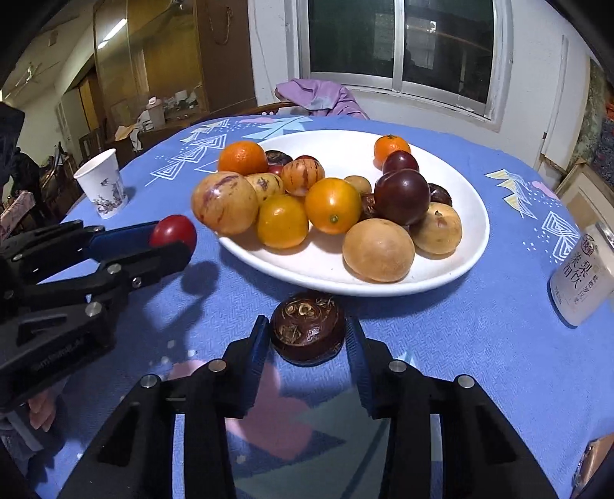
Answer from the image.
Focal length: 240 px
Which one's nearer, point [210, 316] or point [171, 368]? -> Point [171, 368].
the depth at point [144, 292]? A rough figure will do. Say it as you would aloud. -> Sixteen centimetres.
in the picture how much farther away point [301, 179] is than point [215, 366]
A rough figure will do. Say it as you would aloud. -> Ten centimetres.
